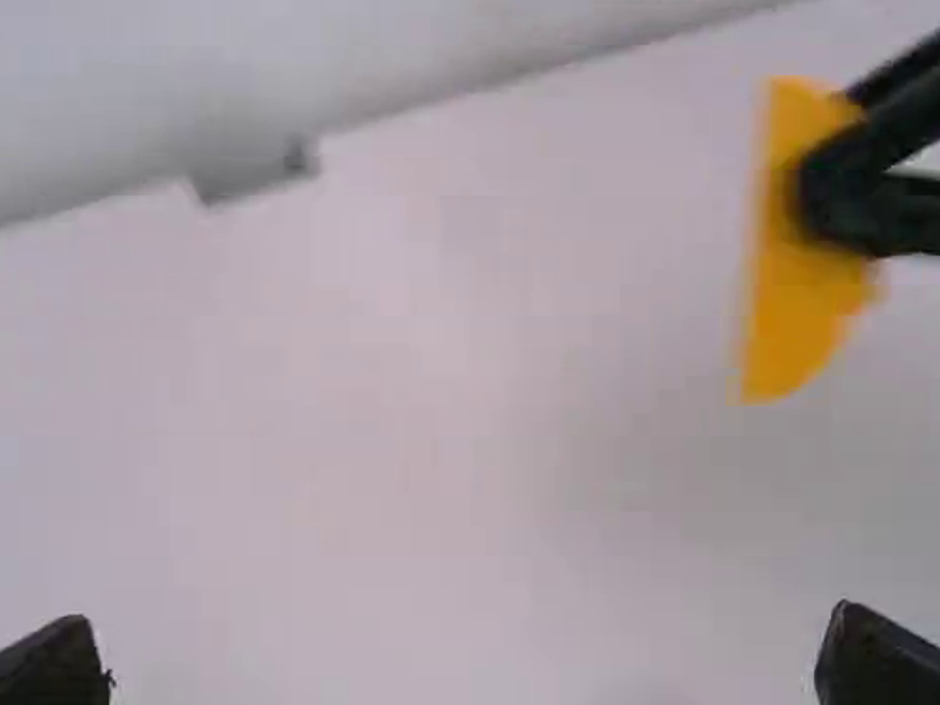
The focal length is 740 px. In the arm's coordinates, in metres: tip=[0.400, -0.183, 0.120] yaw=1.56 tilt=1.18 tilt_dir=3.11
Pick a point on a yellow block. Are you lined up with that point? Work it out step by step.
Yellow block: at (813, 282)
Spot straight below the gripper: below the image
Offset right in the image: about 0.063 m
Offset up in the image: about 0.063 m
Image right, in the arm's axes = (cos(yaw), sin(yaw)) = (cos(1.56), sin(1.56)) = (0.011, 1.000)
Image up, in the arm's axes = (-sin(yaw), cos(yaw)) = (-1.000, 0.011)
Move = offset right * image right + offset up * image up = 0.063 * (0.011, 1.000) + 0.063 * (-1.000, 0.011) = (-0.062, 0.064) m
New position = tip + move = (0.400, -0.183) + (-0.062, 0.064) = (0.338, -0.119) m
Length of the move = sqrt((-0.062)^2 + 0.064^2) = 0.089 m
Lined up (within 0.02 m)? 0.089 >= 0.02, so no
